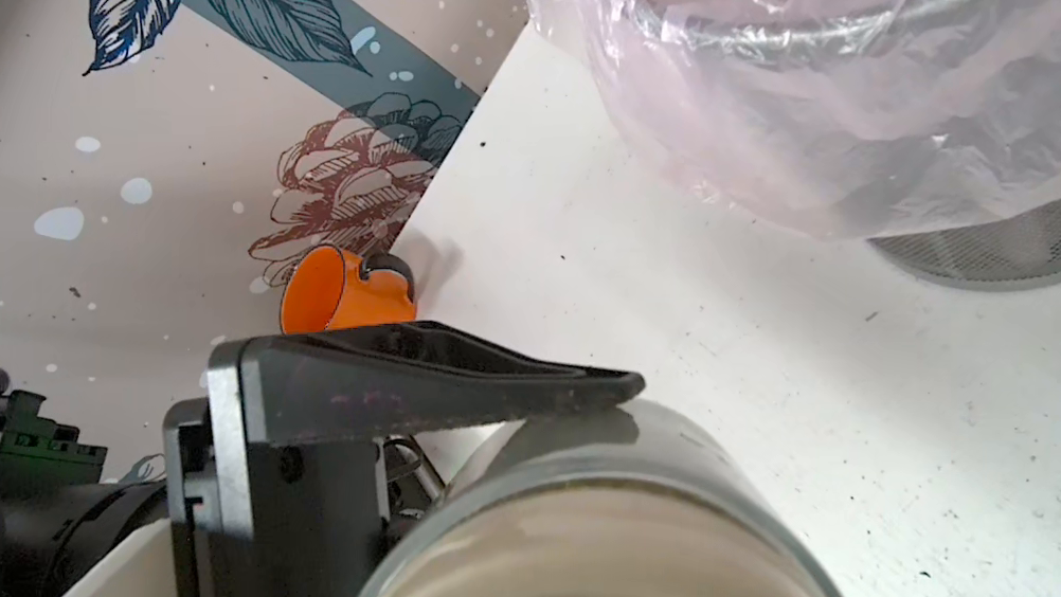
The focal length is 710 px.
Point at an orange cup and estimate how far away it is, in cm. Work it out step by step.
Location: (348, 291)
Edges: (284, 292), (412, 280)
Apparent size = √((412 − 284)² + (292 − 280)²) = 129 px
True size ≈ 11.5 cm
Depth = focal length × true size ÷ apparent size = 710 × 11.5 ÷ 129 = 63.3 cm
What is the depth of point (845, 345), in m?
0.43
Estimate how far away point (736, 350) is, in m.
0.47
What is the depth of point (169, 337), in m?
0.69
